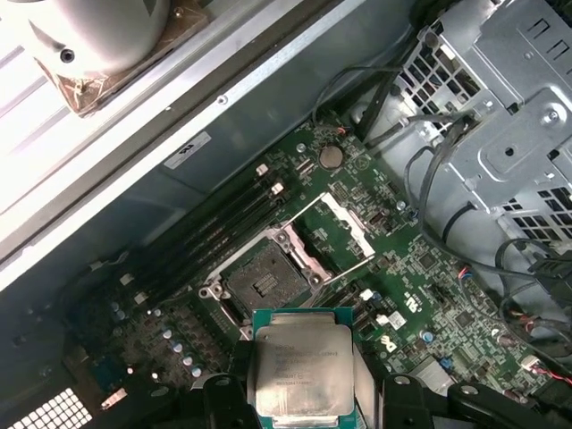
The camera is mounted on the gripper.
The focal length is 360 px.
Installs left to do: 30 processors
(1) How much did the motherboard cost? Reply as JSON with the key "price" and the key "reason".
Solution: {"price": null, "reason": "The photo doesn't show what the motherboard cost."}
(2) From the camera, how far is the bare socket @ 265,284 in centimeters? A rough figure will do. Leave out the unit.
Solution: 31
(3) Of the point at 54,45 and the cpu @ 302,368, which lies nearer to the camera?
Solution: cpu @ 302,368
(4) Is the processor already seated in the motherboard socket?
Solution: No, it is still held in the gripper.
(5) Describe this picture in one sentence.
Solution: A gripper holds a square processor above a green motherboard with an open socket, inside a metal computer case with loose cables on the right.
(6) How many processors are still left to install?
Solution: There are 30 processors left to install.
